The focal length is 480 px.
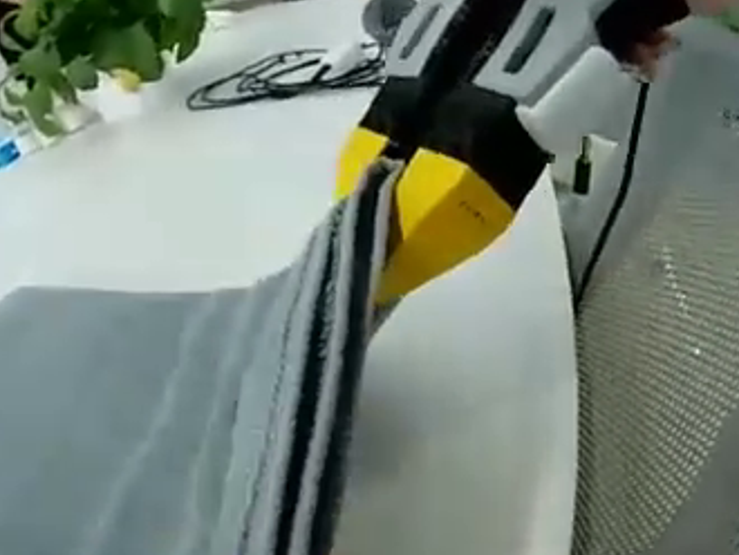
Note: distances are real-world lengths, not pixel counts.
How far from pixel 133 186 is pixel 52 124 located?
11.68 inches

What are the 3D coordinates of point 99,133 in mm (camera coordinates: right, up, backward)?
(-404, 249, -642)

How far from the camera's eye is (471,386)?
21.7 centimetres

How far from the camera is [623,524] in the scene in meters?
0.15

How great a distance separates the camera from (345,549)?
0.528 feet

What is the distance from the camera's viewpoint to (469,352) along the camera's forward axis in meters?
0.23

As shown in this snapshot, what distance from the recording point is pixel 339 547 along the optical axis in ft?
0.53

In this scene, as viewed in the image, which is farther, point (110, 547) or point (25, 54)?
point (25, 54)

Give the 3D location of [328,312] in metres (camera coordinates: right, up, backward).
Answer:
(-0.010, -0.008, -0.112)

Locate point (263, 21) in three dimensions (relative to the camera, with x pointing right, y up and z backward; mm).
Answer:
(-260, 752, -1207)

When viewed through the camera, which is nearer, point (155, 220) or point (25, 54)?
point (155, 220)

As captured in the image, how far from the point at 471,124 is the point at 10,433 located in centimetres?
27.3

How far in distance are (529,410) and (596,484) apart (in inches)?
1.84

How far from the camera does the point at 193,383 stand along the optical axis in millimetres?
209

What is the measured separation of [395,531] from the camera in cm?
16.6

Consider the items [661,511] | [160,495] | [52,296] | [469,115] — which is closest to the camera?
[469,115]

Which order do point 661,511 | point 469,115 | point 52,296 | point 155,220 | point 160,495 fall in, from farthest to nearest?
point 155,220 > point 52,296 > point 160,495 > point 661,511 > point 469,115

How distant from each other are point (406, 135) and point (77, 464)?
204mm

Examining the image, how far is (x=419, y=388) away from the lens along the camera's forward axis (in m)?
0.22

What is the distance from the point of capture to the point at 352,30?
0.88m

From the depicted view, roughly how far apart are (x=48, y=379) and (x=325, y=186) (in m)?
0.24

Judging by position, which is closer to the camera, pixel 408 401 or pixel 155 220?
pixel 408 401

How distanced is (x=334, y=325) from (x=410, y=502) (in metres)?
0.10
